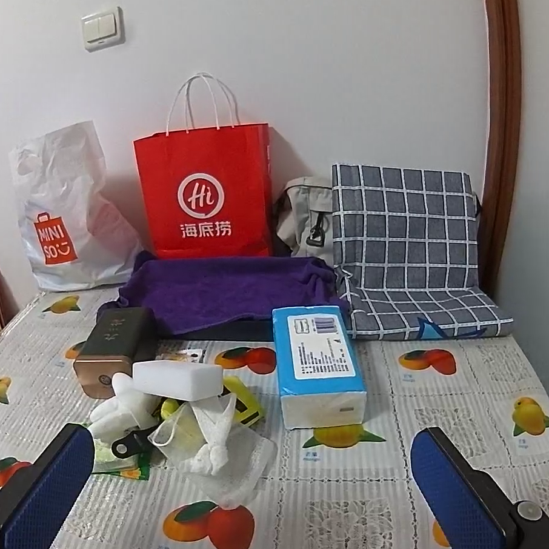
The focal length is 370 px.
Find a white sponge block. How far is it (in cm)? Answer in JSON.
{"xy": [176, 380], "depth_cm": 33.9}
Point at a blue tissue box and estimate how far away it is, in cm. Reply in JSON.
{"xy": [321, 380], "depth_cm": 37.4}
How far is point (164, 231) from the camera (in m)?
0.690
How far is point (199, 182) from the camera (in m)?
0.627
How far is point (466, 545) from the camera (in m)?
0.069
